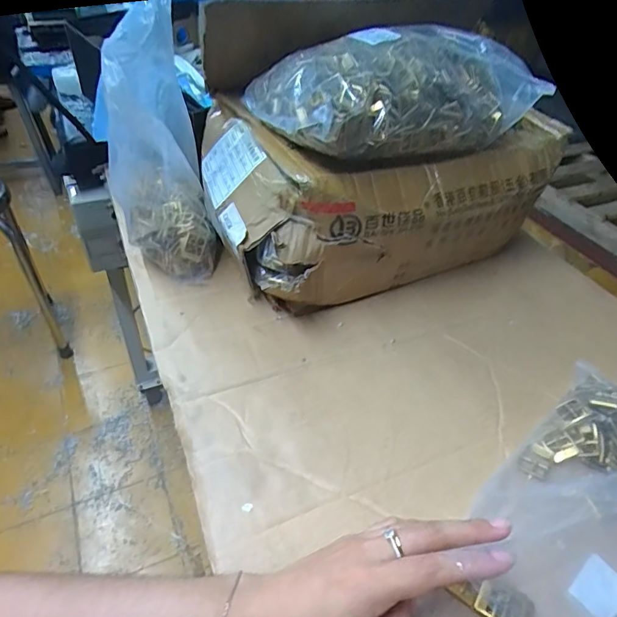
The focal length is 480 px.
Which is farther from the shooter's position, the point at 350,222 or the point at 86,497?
the point at 86,497

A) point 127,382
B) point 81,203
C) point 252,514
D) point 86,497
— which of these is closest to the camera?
point 252,514

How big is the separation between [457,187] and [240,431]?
1.117 ft

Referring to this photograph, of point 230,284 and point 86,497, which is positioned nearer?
point 230,284

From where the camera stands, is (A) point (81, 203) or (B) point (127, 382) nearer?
(A) point (81, 203)

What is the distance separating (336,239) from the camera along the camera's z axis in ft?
1.57

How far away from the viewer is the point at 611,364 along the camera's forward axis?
0.50m

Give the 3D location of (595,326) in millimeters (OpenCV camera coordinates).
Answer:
(324, 20, 538)

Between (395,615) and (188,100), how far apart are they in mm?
595

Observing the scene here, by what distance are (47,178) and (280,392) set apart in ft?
6.81

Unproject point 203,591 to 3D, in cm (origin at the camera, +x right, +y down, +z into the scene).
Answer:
(-6.4, 17.4, 29.3)

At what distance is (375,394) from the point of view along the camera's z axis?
455 millimetres

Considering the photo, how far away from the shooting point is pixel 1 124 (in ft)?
7.20

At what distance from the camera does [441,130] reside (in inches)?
19.32

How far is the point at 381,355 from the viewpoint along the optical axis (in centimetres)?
49.7

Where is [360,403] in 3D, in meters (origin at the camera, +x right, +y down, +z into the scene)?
(0.048, 0.088, 0.445)

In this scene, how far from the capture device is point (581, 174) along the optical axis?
235.5 centimetres

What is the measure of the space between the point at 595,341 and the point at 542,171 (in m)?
0.20

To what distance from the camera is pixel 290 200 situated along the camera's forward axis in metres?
0.47

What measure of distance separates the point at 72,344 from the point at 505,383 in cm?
128.6

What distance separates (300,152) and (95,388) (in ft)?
3.57

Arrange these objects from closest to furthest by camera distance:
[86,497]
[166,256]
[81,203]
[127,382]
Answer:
[166,256]
[81,203]
[86,497]
[127,382]

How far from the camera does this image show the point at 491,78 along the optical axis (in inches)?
20.71
